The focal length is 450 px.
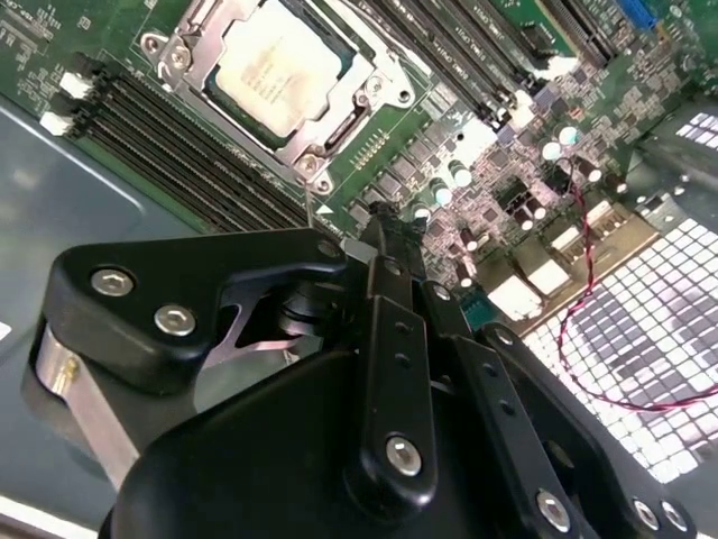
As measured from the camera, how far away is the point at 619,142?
0.205 m

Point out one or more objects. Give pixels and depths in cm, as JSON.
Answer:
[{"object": "perforated grille", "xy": [662, 326], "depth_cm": 16.5}, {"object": "silvery cpu cover", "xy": [376, 94], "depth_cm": 19.0}, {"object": "thin metal lever", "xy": [305, 197], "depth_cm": 22.1}]

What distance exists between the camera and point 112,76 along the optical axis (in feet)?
0.610

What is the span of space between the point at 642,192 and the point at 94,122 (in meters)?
0.254

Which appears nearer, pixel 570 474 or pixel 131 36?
pixel 570 474

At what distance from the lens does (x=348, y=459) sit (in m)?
0.063

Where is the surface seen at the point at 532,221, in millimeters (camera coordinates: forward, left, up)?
(214, -84, 22)

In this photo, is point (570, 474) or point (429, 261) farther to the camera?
point (429, 261)

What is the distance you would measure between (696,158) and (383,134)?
128 mm

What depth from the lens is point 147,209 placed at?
0.217 m

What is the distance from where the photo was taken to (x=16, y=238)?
164 millimetres

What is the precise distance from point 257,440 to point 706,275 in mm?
176

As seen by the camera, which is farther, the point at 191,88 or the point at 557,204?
the point at 557,204

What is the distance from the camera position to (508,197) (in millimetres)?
218

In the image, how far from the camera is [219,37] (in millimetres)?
178

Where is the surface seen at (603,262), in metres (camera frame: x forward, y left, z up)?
(0.204, -0.113, 0.002)

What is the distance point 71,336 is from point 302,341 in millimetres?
53

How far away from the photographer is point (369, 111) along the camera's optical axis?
0.195 metres
